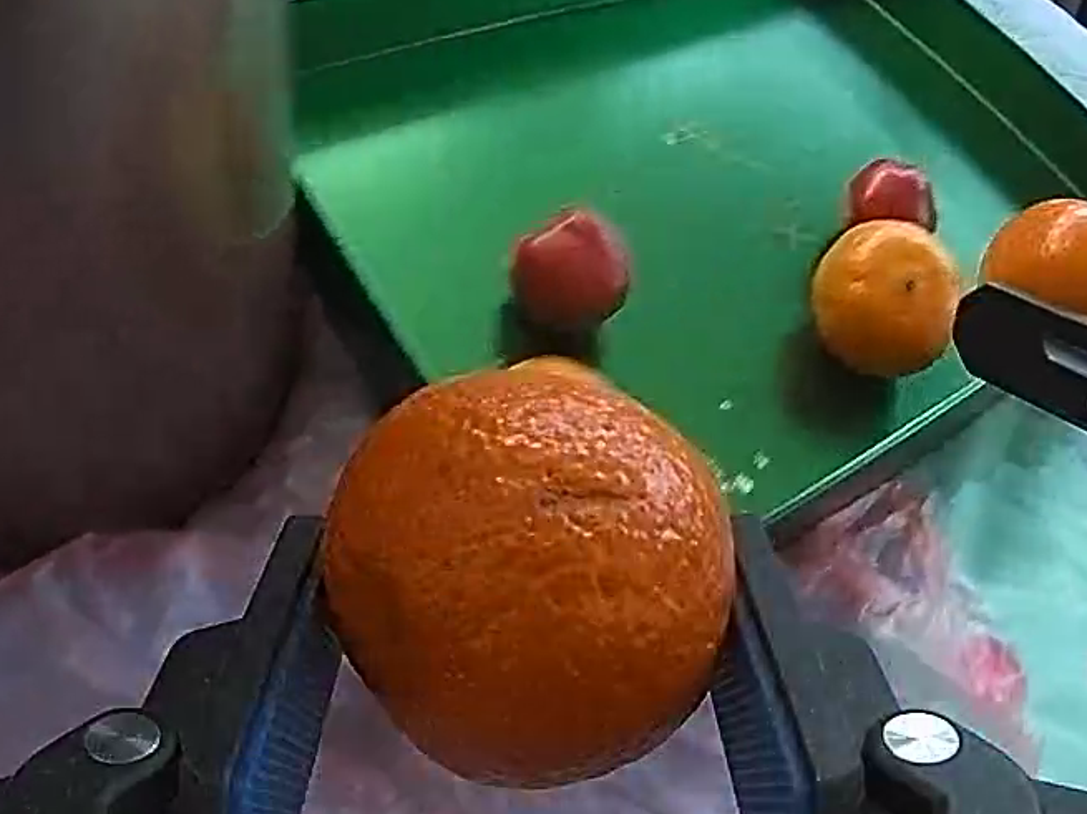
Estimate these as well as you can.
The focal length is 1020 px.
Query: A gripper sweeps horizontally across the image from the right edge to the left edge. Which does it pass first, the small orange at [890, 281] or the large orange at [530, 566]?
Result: the small orange
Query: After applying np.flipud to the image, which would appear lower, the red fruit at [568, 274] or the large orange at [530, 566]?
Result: the red fruit
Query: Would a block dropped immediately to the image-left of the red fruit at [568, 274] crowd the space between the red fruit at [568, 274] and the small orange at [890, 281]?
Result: no
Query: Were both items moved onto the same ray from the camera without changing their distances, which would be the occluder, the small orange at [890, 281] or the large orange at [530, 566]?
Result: the large orange
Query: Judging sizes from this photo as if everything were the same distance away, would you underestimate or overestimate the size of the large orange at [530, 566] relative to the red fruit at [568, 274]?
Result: overestimate
